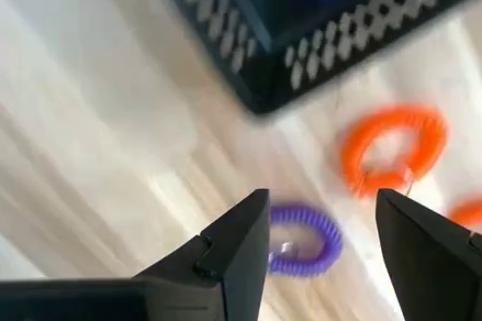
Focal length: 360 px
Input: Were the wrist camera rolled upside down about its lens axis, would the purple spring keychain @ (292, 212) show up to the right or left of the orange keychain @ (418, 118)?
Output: right
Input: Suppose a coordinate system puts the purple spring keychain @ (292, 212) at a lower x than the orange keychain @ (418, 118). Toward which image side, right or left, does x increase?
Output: right
